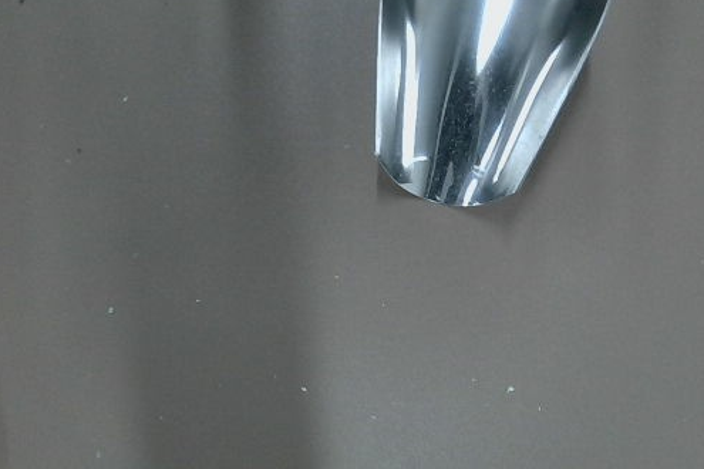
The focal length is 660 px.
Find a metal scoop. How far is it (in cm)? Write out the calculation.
Position in the image: (488, 27)
Edge pixels: (379, 76), (576, 76)
Size in pixels = 576 - 379 = 197 px
Real size ≈ 8.8 cm
Depth = focal length * real size / size in pixels = 660 * 8.8 / 197 = 29.5 cm
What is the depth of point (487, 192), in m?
0.307
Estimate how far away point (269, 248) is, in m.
0.322
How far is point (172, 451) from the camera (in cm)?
32.9
